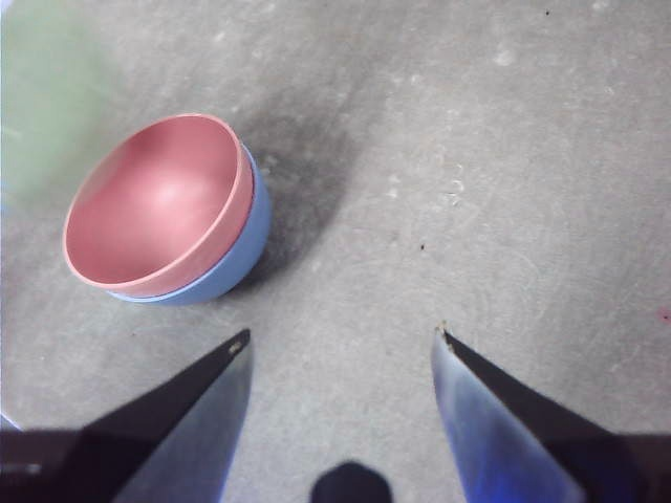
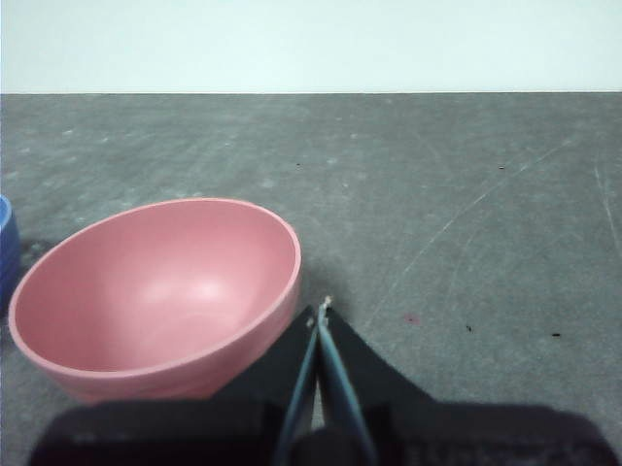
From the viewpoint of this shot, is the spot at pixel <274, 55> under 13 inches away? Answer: No
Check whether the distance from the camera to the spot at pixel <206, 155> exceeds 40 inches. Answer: No
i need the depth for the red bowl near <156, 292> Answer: Approx. 11.9 inches
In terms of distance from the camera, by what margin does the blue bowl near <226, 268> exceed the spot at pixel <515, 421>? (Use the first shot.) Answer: Approx. 9.3 inches
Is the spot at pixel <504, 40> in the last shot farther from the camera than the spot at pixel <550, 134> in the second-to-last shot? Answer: Yes
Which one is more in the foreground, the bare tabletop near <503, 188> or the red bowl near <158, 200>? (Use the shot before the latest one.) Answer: The bare tabletop
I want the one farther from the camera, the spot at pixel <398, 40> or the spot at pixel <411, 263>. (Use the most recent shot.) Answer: The spot at pixel <398, 40>
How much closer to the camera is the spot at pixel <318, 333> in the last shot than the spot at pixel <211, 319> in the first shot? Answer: 11.0 inches
